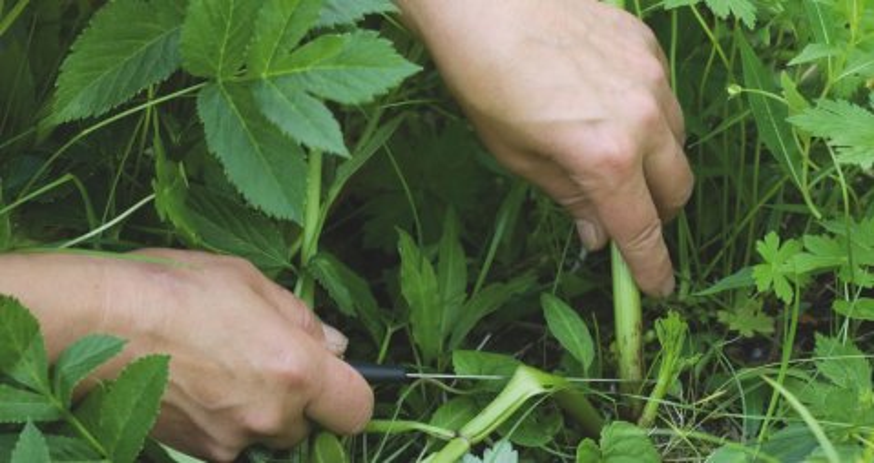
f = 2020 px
### I need to know: is the knife over 200 cm from the camera? Write 1 for yes and 0 for no.
0

### In this image, is the green leaf @ (x=770, y=113) over 70 cm away from the camera? Write 1 for yes and 0 for no.
1

### From the camera, how far is the metal blade @ (x=508, y=378) in centimeters?
Around 97.8 cm

### Checking: how far is point (x=677, y=234) from my camera right now in centimeters?
Around 108.9 cm

### what's the real distance the black knife handle @ (x=380, y=372) to point (x=139, y=168)
Use centimeters.
Around 16.7 cm

### Range to point (x=139, y=168) in centimeters?
Around 103.4 cm

### For this image, determine the depth of the black knife handle. Use centimeters.
Around 98.7 cm

### Need depth of the thick green stem @ (x=628, y=329) from the camera. Use centimeters.
Around 101.1 cm

